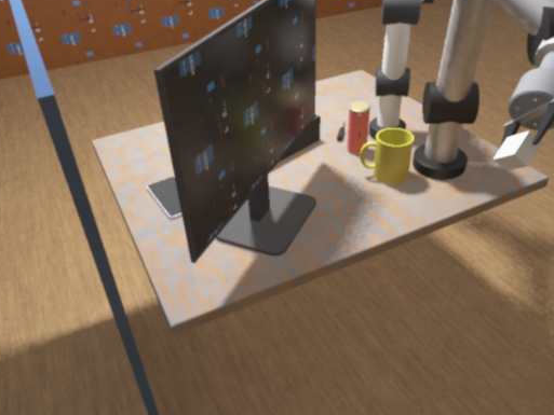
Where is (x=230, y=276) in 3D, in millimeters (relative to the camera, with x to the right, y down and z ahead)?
(-94, 139, 1029)

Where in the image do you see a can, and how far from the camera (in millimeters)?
(357, 126), 1317 millimeters

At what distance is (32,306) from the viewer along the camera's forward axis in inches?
78.27

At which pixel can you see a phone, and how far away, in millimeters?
(166, 196), 1242 millimeters

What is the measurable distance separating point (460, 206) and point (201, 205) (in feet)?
2.073

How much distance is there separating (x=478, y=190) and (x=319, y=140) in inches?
17.49

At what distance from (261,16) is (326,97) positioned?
0.771 m

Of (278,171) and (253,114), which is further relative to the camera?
(278,171)

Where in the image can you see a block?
[517,151]

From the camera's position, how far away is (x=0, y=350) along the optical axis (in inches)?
71.83

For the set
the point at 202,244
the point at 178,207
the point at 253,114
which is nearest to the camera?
the point at 202,244

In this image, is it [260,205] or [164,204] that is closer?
[260,205]

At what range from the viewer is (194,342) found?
1.826 meters

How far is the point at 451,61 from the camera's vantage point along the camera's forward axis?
109.1cm

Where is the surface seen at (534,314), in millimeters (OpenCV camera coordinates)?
(925, 385, 1875)

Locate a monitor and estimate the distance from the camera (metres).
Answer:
(243, 122), 0.937 metres

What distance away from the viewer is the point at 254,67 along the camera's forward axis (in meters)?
0.926

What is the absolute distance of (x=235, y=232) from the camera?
1.122 m

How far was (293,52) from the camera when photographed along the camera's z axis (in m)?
1.073

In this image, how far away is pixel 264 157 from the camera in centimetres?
106.1

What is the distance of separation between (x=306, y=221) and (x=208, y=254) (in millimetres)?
234
